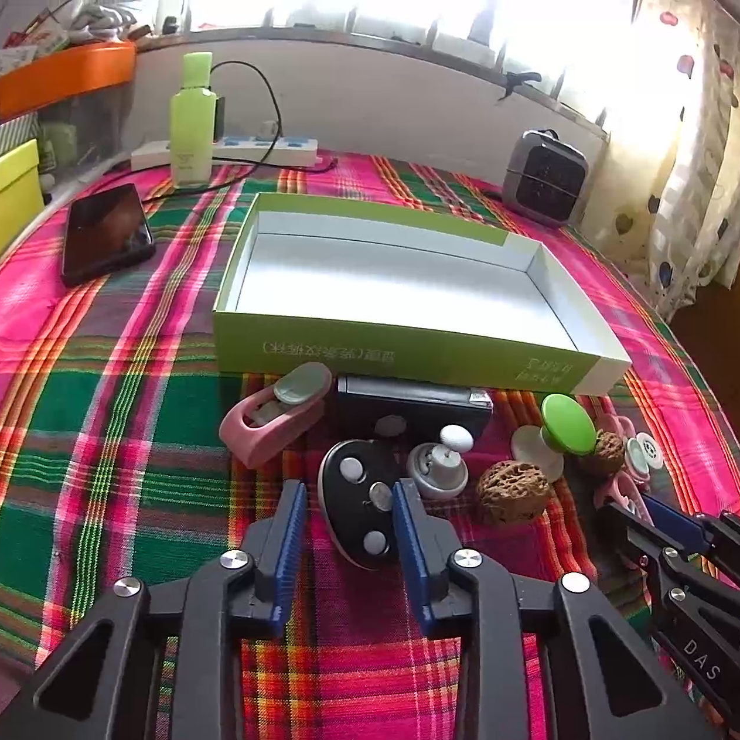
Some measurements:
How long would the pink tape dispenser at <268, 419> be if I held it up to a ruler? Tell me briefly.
5.0 centimetres.
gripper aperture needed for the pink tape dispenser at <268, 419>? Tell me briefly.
2.3 centimetres or so.
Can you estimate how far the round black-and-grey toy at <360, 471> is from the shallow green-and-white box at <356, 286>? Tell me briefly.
roughly 13.9 centimetres
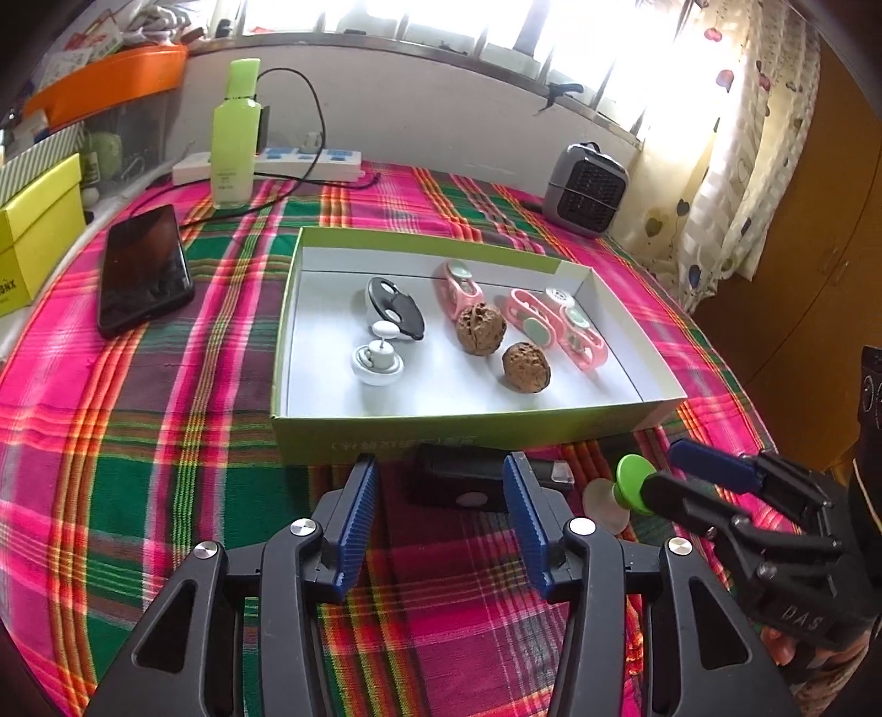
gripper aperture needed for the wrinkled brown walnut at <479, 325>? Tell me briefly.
2.8 centimetres or so.
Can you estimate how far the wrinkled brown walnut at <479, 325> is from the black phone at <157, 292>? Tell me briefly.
roughly 20.7 centimetres
